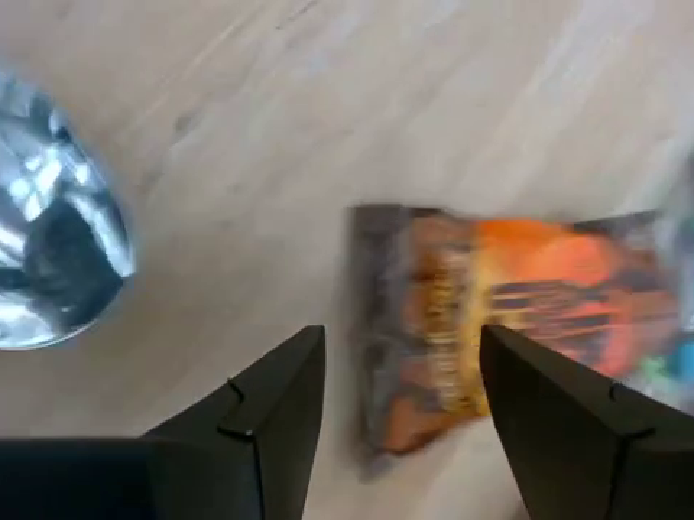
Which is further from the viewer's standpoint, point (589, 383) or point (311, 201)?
point (311, 201)

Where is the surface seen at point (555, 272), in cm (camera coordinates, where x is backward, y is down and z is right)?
(-14.0, 0.4, 6.3)

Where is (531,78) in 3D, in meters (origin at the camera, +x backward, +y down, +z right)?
(-0.151, -0.059, 0.060)

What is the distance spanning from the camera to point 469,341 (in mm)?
131

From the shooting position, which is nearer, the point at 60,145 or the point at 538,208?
the point at 60,145

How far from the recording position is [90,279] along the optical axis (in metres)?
0.081

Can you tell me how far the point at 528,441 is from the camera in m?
0.081

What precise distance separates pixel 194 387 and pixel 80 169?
54 millimetres

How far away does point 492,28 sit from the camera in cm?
14.0

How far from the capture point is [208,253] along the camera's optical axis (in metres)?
0.106

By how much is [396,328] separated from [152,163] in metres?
0.071

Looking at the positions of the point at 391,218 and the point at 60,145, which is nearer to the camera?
the point at 60,145

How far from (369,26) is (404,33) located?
0.011m

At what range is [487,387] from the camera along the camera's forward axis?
10.0 centimetres

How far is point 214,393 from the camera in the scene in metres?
0.070

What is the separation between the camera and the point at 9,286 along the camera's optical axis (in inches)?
2.92

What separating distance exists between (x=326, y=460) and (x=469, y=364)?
0.049 meters

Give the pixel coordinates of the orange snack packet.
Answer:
[513,325]
